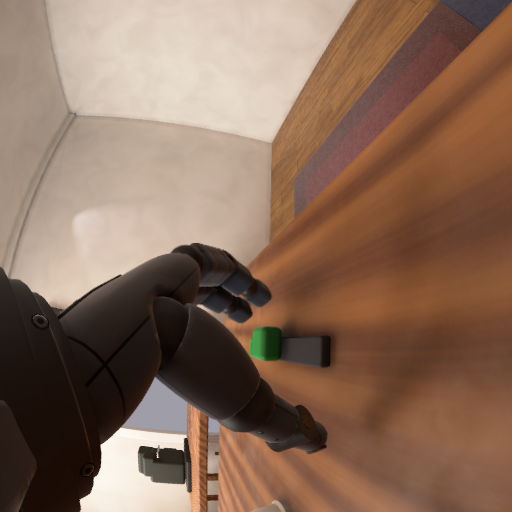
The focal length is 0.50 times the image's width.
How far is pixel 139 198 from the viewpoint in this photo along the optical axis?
8.350 ft

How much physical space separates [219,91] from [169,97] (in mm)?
622

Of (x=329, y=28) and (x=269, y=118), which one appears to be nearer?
(x=329, y=28)

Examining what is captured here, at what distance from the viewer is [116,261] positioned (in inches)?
89.92

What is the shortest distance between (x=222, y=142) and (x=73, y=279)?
7.919 ft

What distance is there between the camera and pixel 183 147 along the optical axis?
9.520 feet

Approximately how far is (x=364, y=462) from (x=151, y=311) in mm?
123

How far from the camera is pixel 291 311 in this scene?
20.7 centimetres

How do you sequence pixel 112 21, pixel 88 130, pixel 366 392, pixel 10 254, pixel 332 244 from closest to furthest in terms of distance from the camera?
pixel 366 392 → pixel 332 244 → pixel 112 21 → pixel 10 254 → pixel 88 130

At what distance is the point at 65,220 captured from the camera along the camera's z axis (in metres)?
2.210

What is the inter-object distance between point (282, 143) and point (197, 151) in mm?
1049

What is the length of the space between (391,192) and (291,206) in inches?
91.34

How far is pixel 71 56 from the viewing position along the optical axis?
1.711 meters

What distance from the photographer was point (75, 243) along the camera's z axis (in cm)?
218.8

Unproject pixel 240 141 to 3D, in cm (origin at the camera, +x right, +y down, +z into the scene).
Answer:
(-20.7, -152.9, 318.8)

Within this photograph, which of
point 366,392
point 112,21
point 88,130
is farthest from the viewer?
point 88,130

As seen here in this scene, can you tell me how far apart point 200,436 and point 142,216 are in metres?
2.181

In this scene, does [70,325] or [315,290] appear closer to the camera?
[70,325]

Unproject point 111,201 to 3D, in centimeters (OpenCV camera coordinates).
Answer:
(-156.8, -59.1, 243.6)

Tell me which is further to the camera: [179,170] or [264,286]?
[179,170]

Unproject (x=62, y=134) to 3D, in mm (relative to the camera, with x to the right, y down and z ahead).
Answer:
(-2510, -1576, 2393)

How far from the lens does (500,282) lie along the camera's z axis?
54 mm

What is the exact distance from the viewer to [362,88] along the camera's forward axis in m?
1.358
